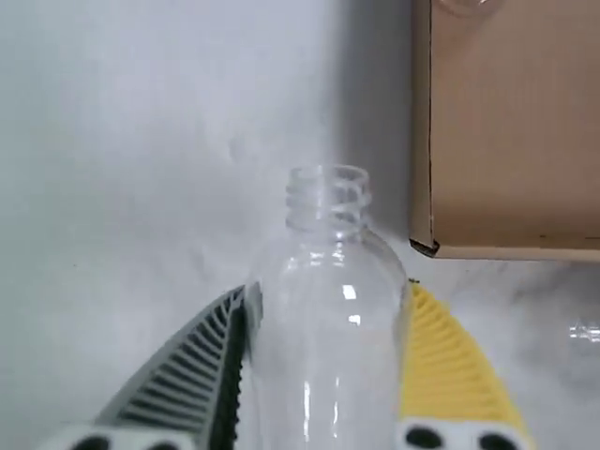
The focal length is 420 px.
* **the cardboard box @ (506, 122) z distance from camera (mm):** 193
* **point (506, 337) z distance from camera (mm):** 200
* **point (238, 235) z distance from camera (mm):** 207
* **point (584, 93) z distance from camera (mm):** 191
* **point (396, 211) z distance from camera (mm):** 202
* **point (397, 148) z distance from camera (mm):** 201
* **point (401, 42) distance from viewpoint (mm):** 198
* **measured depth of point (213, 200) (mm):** 207
